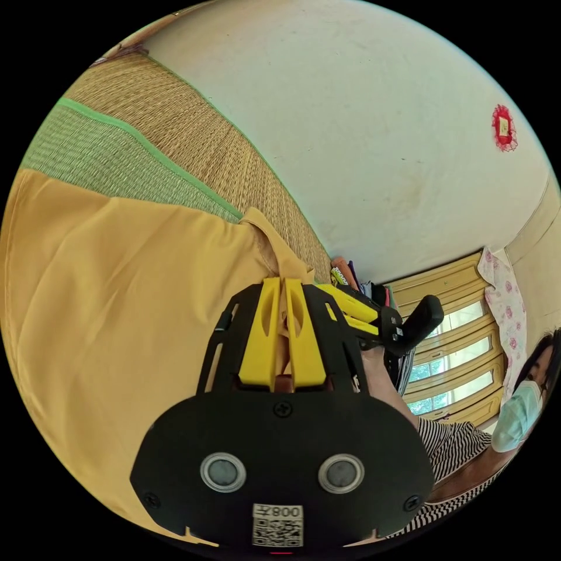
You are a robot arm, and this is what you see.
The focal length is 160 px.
**how far away is the spot at pixel (x=339, y=374) from the camera in this shot**
The spot at pixel (x=339, y=374) sits about 62 mm away.

**i need the depth for the spot at pixel (x=172, y=360)**
Maybe 111 mm.

**Quick one: depth of the spot at pixel (x=194, y=217)?**
Looks like 162 mm.

**The spot at pixel (x=364, y=156) is less than 330 mm from camera, true?**
No

**What depth would a depth sensor at the camera report for the spot at pixel (x=394, y=377)?**
It's 1002 mm away.

**Is the spot at pixel (x=403, y=213) at a shallower depth than the spot at pixel (x=230, y=286)?**
No

